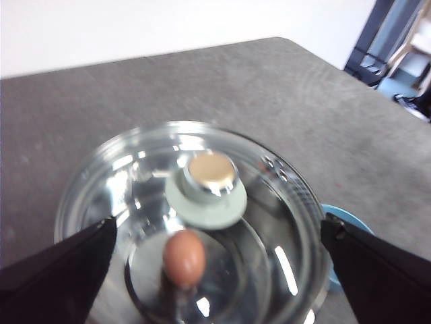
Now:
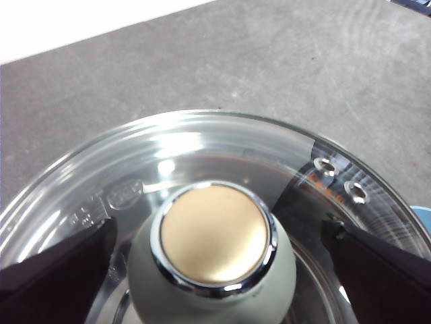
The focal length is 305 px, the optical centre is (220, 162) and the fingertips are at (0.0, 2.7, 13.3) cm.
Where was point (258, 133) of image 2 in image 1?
[231, 142]
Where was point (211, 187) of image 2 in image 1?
[210, 155]
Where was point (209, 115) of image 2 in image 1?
[202, 127]
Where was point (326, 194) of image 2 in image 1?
[268, 180]
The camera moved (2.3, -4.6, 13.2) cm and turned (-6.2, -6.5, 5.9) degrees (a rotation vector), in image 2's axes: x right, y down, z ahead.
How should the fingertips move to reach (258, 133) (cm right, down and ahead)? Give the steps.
In image 1: (231, 142)
Lens distortion: small
Without the rotation = (231, 142) rotated by (6.2, 6.5, -5.9) degrees = (262, 105)
Parallax in y = 105 - 133 = -28 px
Pixels from centre = 105 - 162 = -57 px
Depth = (focal length * move down - pixels from centre * move ahead) / parallax = (305 * (-4.6) - (-57) * 13.2) / (-28) = (-1403 - (-752.4)) / (-28) = -650.6 / (-28) = 23.2 cm
Right of the camera = (x - centre x) * depth / focal length = (258 - 220) * 23.2 / 305 = 2.9 cm
Down from the camera = (y - centre y) * depth / focal length = (133 - 162) * 23.2 / 305 = -2.2 cm
From the fingertips = (right, down, depth) - fingertips = (2.9, -2.2, 23.2) - (0.0, 2.7, 13.3) = (2.9, -4.9, 9.9) cm
Between the fingers? no
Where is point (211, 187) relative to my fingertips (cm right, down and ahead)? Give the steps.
In image 1: (210, 155)
Lens distortion: small
Without the rotation = (210, 155) rotated by (6.2, 6.5, -5.9) degrees = (242, 121)
Parallax in y = 121 - 187 = -66 px
Pixels from centre = 121 - 162 = -41 px
Depth = (focal length * move down - pixels from centre * move ahead) / parallax = (305 * (-4.6) - (-41) * 13.2) / (-66) = (-1403 - (-541.2)) / (-66) = -861.8 / (-66) = 13.1 cm
Right of the camera = (x - centre x) * depth / focal length = (211 - 220) * 13.1 / 305 = -0.4 cm
Down from the camera = (y - centre y) * depth / focal length = (187 - 162) * 13.1 / 305 = 1.1 cm
From the fingertips = (right, down, depth) - fingertips = (-0.4, 1.1, 13.1) - (0.0, 2.7, 13.3) = (-0.4, -1.6, -0.2) cm
Between the fingers? maybe
